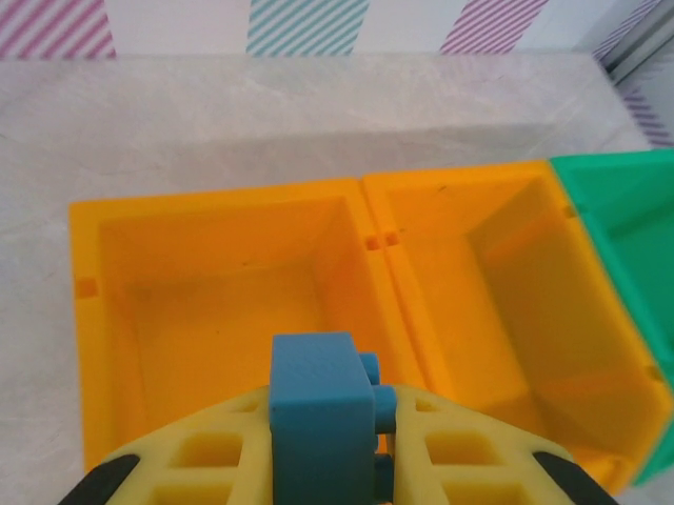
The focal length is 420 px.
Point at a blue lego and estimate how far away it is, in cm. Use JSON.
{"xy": [321, 416], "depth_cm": 7.1}
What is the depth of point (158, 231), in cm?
17.0
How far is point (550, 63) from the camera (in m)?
0.416
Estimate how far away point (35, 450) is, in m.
0.183
